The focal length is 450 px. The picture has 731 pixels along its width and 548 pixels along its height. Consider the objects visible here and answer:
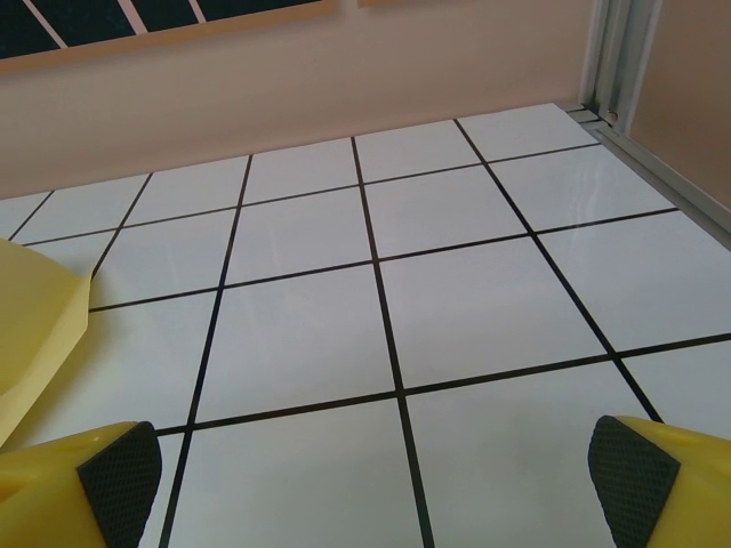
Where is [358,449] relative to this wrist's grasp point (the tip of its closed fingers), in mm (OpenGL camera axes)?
(-5, -38, -97)

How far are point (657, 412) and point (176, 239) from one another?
1.039 feet

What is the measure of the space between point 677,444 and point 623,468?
0.039ft

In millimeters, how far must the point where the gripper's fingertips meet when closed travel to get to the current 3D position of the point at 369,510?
94

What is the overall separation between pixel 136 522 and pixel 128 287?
0.812 feet

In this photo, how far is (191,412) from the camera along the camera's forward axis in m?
0.216

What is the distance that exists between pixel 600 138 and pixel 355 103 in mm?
228

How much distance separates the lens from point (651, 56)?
16.00 inches

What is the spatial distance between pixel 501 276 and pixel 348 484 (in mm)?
143

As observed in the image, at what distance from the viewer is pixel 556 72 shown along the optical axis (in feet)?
1.497

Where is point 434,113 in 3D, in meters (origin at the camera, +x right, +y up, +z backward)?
(0.072, 0.171, -0.467)

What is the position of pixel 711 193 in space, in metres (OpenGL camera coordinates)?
(0.245, 0.060, -0.316)

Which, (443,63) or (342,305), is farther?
(443,63)

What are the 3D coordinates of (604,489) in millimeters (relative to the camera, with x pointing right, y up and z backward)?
(48, -42, -89)

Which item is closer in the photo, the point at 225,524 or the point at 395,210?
the point at 225,524

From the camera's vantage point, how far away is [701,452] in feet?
0.233

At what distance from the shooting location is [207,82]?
0.429 m

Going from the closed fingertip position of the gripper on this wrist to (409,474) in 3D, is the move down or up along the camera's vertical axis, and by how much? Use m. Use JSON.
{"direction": "down", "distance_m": 0.044}

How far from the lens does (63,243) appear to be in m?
0.358

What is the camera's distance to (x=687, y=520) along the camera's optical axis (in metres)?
0.066

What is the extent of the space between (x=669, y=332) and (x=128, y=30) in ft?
1.540

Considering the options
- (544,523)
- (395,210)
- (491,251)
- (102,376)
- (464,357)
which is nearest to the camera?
(544,523)

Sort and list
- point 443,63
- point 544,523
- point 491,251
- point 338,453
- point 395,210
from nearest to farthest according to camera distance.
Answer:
point 544,523
point 338,453
point 491,251
point 395,210
point 443,63

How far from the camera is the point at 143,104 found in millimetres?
435

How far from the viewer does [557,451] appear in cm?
17.7

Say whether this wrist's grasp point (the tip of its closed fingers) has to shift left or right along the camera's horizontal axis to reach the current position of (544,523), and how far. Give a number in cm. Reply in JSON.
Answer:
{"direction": "right", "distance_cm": 6.2}
